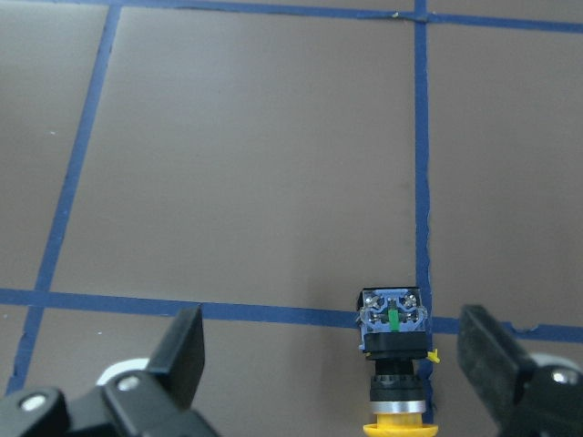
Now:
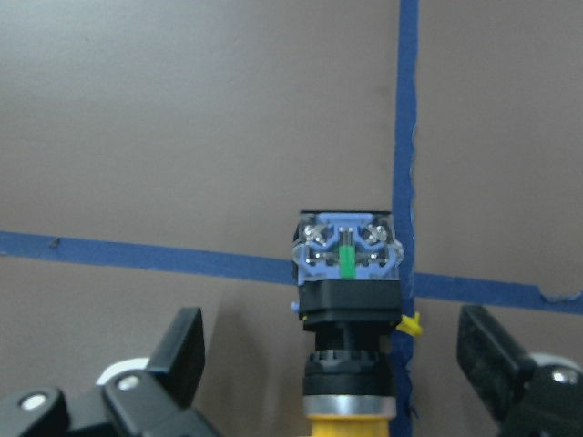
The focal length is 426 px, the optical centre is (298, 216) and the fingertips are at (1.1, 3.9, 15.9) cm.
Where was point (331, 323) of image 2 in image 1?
[386, 359]
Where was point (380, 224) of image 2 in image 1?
[411, 294]
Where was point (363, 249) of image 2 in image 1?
[402, 311]
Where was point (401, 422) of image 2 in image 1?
[427, 414]
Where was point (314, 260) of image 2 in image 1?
[374, 320]
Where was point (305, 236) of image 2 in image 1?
[367, 304]
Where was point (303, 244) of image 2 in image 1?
[366, 309]
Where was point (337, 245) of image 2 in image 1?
[387, 309]
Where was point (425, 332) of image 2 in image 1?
[441, 359]
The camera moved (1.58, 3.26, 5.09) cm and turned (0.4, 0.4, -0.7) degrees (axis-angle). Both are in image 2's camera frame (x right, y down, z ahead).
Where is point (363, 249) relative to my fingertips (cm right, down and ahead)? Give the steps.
Match in image 1: (402, 311)
Lens distortion: small
With the camera's turn undone = (402, 311) rotated by (-0.4, -0.4, 0.7) degrees = (398, 315)
Disparity in y = 315 - 249 = 66 px
Pixels from centre = 315 - 216 = 99 px
Depth = (focal length * move down - pixels from centre * move ahead) / disparity = (426 * 3.26 - 99 * 5.09) / 66 = (1388.76 - 503.91) / 66 = 884.85 / 66 = 13.4 cm
Right of the camera = (x - centre x) * depth / focal length = (363 - 298) * 13.4 / 426 = 2.0 cm
Down from the camera = (y - centre y) * depth / focal length = (249 - 216) * 13.4 / 426 = 1.0 cm
From the fingertips = (right, down, depth) - fingertips = (2.0, 1.0, 13.4) - (1.1, 3.9, 15.9) = (0.9, -2.9, -2.5) cm
Between the fingers? no
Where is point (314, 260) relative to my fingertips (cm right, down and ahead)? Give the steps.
Match in image 1: (374, 320)
Lens distortion: small
With the camera's turn undone = (374, 320) rotated by (-0.4, -0.4, 0.7) degrees = (370, 324)
Disparity in y = 324 - 260 = 64 px
Pixels from centre = 324 - 216 = 108 px
Depth = (focal length * move down - pixels from centre * move ahead) / disparity = (426 * 3.26 - 108 * 5.09) / 64 = (1388.76 - 549.72) / 64 = 839.04 / 64 = 13.1 cm
Right of the camera = (x - centre x) * depth / focal length = (314 - 298) * 13.1 / 426 = 0.5 cm
Down from the camera = (y - centre y) * depth / focal length = (260 - 216) * 13.1 / 426 = 1.4 cm
From the fingertips = (right, down, depth) - fingertips = (0.5, 1.4, 13.1) - (1.1, 3.9, 15.9) = (-0.6, -2.5, -2.8) cm
Between the fingers? no
